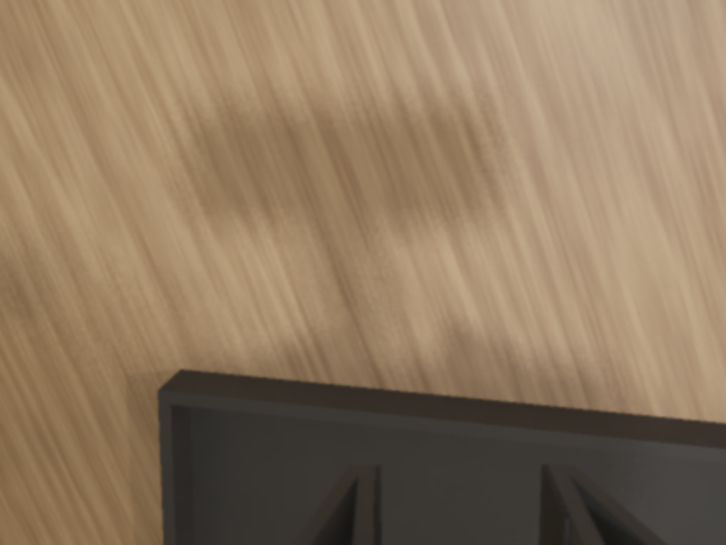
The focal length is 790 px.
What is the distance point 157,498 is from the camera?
309 millimetres

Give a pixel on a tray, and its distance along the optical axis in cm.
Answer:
[491,511], 28.1 cm

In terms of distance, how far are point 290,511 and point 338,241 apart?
0.105 m

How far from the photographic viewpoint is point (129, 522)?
1.030 feet

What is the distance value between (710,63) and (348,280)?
0.435 ft

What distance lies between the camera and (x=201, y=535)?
306 mm

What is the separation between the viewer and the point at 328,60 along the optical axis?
25.5 centimetres

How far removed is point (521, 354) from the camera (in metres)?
0.268

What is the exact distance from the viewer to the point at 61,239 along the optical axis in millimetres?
288

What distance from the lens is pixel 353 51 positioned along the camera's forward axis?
252mm

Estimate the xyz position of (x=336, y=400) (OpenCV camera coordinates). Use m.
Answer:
(-0.009, 0.044, 0.269)

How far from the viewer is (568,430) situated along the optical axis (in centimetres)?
25.2

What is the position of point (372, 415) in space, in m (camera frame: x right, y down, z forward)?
(0.003, 0.047, 0.261)

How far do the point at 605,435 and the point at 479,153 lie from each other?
0.322ft
